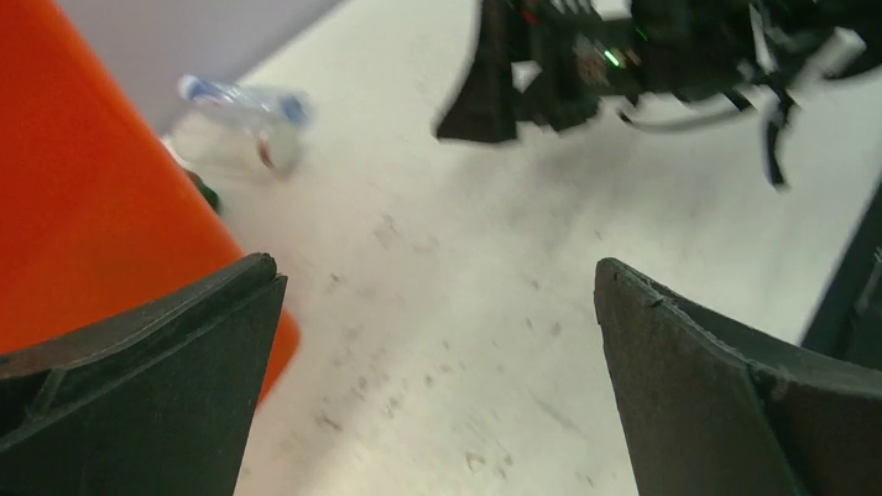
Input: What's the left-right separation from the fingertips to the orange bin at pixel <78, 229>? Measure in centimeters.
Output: 17.8 left
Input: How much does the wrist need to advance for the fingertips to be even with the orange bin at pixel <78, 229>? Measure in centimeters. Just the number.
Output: 7.1
